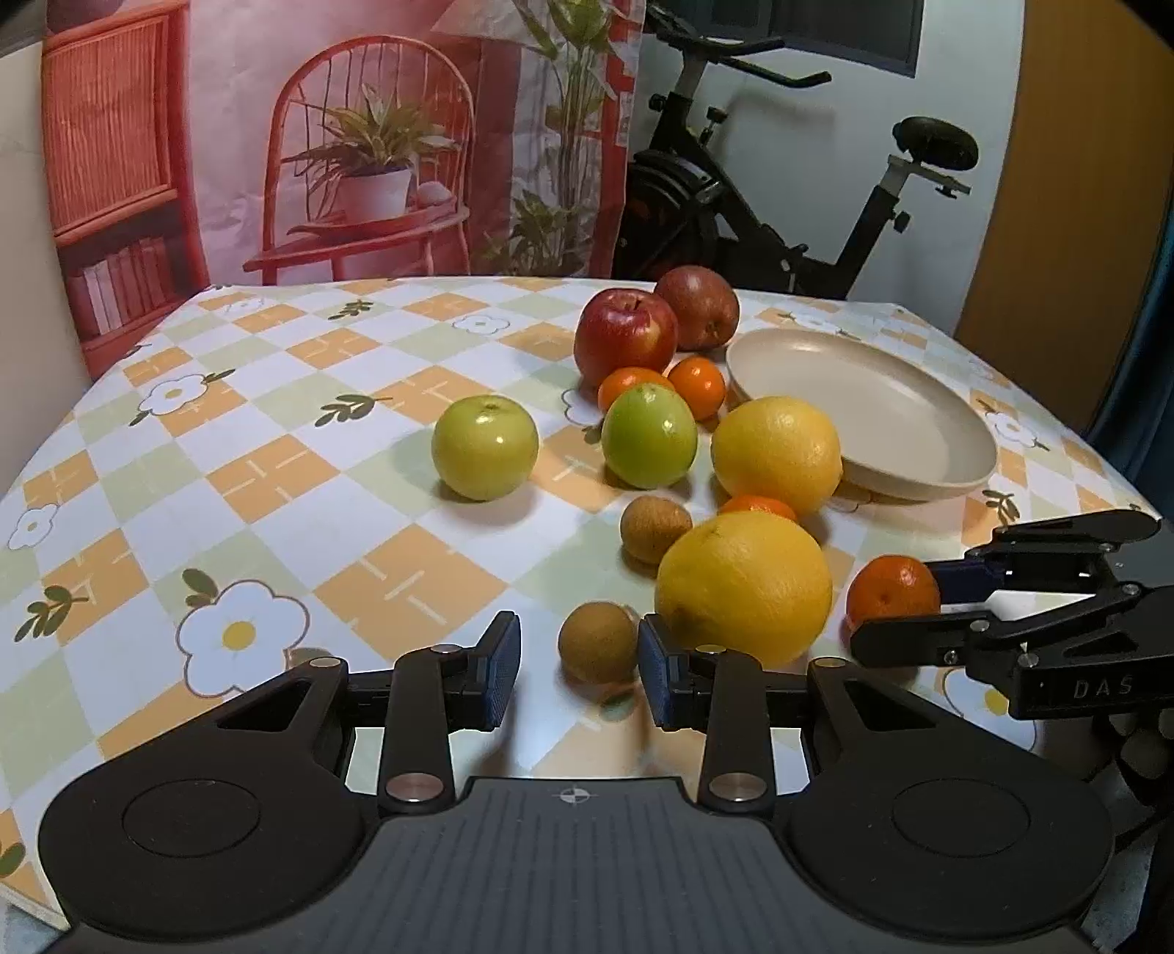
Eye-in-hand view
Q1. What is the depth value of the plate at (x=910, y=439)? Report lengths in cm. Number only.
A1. 32.1

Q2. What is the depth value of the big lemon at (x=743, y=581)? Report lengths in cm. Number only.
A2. 15.1

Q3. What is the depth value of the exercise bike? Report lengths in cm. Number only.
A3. 123.1

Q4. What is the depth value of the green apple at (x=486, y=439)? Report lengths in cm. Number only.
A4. 22.2

